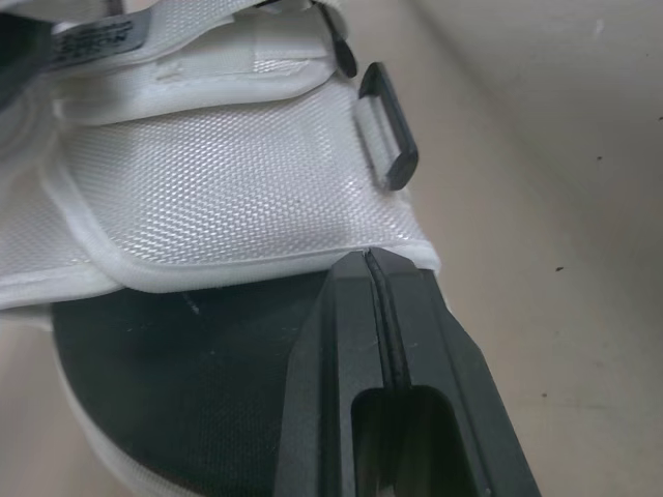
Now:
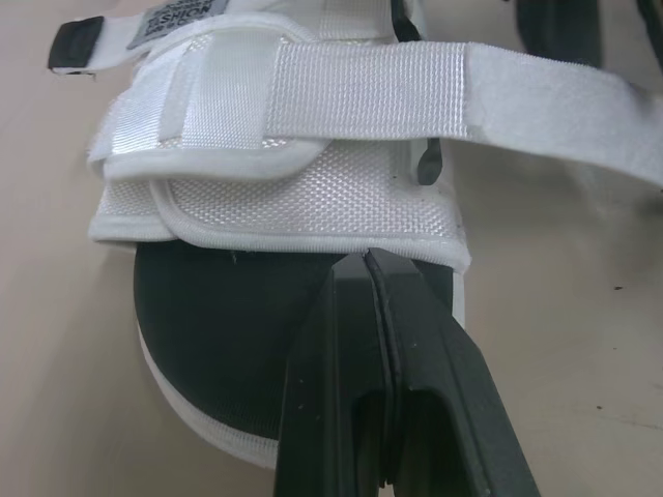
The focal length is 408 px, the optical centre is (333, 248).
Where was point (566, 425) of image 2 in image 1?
[583, 417]
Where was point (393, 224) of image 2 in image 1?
moved
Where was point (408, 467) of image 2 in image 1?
on the gripper
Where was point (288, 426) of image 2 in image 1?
on the gripper
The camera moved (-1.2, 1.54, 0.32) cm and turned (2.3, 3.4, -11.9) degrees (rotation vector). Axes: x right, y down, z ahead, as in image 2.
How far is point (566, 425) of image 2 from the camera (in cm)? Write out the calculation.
In image 1: (583, 417)
Lens distortion: small
Without the rotation = (583, 417) rotated by (-2.3, -3.4, 11.9) degrees = (515, 476)
Shift in x = 515 - 566 = -51 px
Pixels from centre = 515 - 333 = 182 px
Depth = (focal length × move right - pixels from centre × move ahead) / shift = (408 × (-1.2) - 182 × 0.32) / (-51) = (-489.6 - 58.24) / (-51) = -547.84 / (-51) = 10.7 cm
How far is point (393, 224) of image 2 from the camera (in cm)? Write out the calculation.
In image 1: it moved, so can't triangulate
Estimated depth ≈ 10.0 cm
